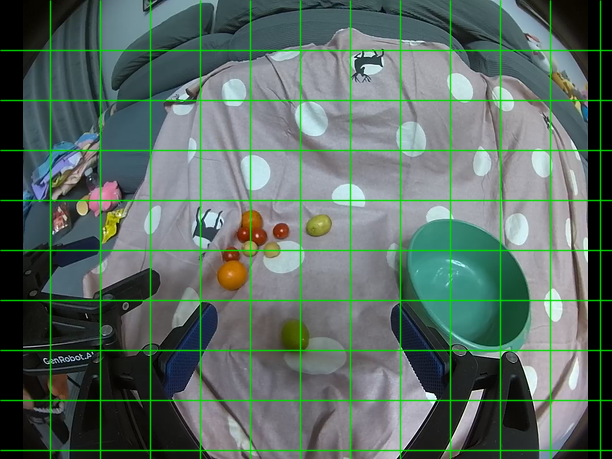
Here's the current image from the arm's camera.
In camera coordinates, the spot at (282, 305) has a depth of 29.4 cm.
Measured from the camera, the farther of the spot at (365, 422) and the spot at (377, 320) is the spot at (377, 320).
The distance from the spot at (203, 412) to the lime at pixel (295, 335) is 14.7 cm.
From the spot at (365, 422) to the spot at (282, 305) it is 19.1 cm.
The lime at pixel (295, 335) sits 23.1 cm from the camera.
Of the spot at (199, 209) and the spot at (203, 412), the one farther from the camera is the spot at (199, 209).
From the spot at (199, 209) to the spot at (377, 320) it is 36.5 cm.
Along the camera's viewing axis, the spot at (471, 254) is 28.2 cm out.
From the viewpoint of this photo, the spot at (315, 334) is 25.6 cm away.
